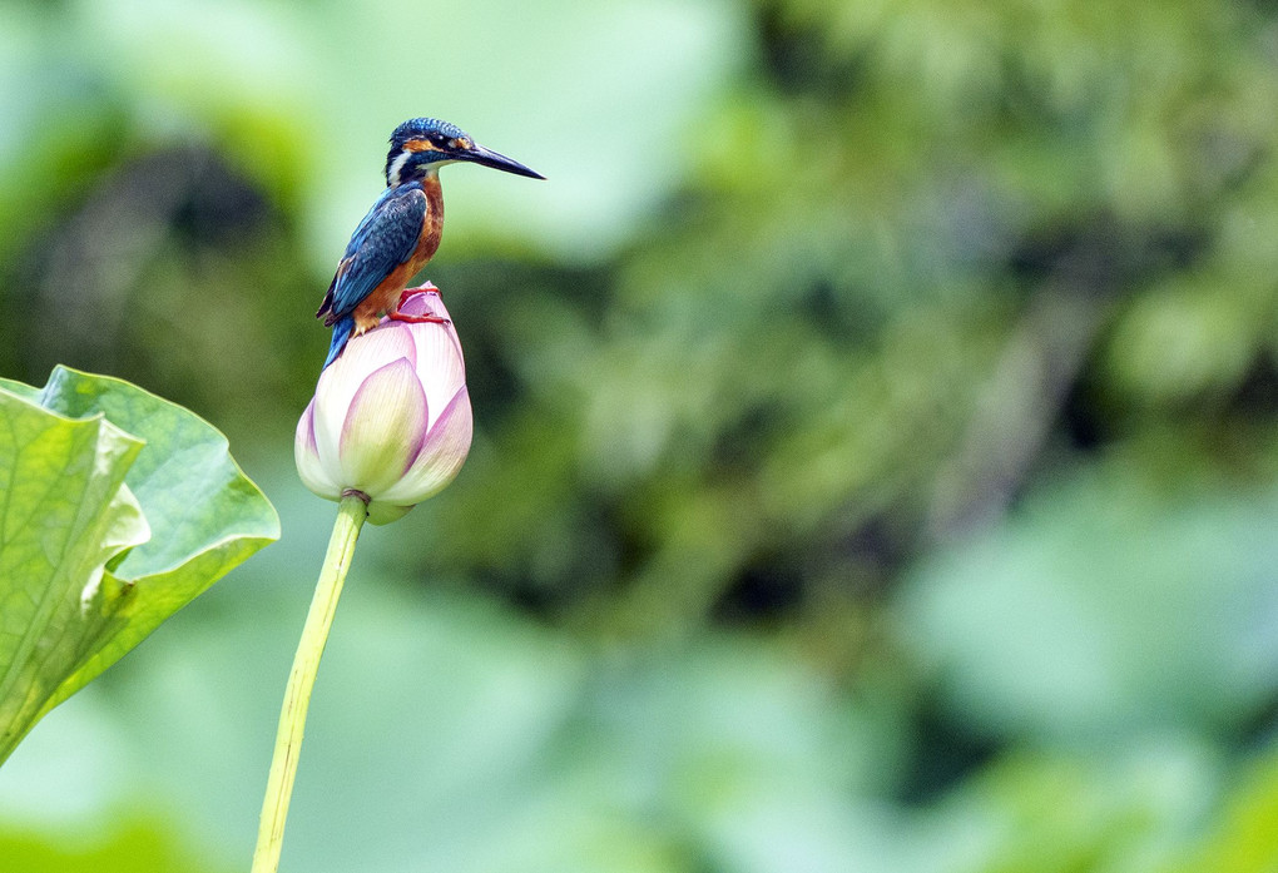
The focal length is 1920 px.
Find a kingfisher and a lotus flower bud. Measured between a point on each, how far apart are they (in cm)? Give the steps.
Kingfisher: pixel (400, 228), depth ≈ 85.6 cm
Lotus flower bud: pixel (389, 415), depth ≈ 81.7 cm
Offset in the image plane ≈ 8.4 cm
Depth offset = 85.6 − 81.7 = 3.9 cm
Distance = √(offset in the image plane² + depth offset²) = √(8.4² + 3.9²) = 9.3 cm
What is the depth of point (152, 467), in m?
1.01
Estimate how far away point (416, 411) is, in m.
0.82
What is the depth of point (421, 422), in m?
0.82
